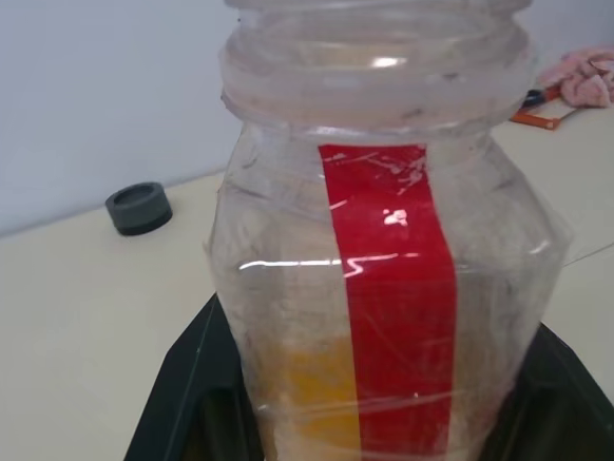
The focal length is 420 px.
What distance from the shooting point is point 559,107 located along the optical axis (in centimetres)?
57.1

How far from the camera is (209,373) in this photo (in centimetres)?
6.2

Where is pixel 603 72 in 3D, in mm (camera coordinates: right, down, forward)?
(413, -221, 562)

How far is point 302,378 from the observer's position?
0.062m

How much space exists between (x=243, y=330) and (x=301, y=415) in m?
0.016

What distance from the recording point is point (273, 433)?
66mm

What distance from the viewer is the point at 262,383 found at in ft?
0.209

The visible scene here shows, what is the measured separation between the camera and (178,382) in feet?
0.202

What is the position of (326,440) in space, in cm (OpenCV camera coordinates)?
(0.3, 3.2, 6.4)

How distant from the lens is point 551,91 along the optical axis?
1.973ft

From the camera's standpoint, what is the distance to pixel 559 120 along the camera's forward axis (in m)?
0.517

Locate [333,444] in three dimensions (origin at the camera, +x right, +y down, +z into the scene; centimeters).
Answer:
(0.4, 3.3, 6.4)

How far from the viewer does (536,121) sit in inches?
20.69

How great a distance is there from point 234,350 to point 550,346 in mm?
53
